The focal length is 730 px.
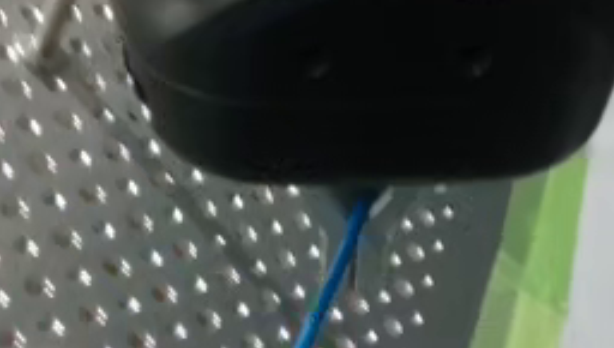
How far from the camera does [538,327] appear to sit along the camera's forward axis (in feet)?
1.206

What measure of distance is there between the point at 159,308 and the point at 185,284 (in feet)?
0.047

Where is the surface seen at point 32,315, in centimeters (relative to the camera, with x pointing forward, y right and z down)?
(24.5, -9.4, 4.8)

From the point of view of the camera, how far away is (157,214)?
0.281 m

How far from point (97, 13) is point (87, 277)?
4.23 inches

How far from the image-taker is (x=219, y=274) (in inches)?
11.42

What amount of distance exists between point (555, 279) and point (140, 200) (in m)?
0.228

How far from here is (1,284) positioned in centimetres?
24.3

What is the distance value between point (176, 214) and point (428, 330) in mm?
129

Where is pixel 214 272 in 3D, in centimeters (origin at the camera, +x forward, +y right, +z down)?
(28.5, -3.7, 3.9)

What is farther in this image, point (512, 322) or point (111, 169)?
point (512, 322)

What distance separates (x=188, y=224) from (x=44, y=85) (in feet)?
0.243

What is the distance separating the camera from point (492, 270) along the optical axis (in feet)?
1.196

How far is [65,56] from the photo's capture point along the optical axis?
283 millimetres

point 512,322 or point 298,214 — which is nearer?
point 298,214

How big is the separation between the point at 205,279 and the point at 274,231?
39mm

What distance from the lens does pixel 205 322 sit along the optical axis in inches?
11.02

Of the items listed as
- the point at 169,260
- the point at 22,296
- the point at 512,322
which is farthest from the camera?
the point at 512,322

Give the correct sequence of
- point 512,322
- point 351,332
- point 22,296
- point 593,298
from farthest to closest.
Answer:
point 593,298
point 512,322
point 351,332
point 22,296

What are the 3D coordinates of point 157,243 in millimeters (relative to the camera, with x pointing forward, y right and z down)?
(277, -57, 27)

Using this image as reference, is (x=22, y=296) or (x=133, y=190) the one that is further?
(x=133, y=190)

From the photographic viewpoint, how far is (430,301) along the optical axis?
337mm

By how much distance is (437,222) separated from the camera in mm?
356
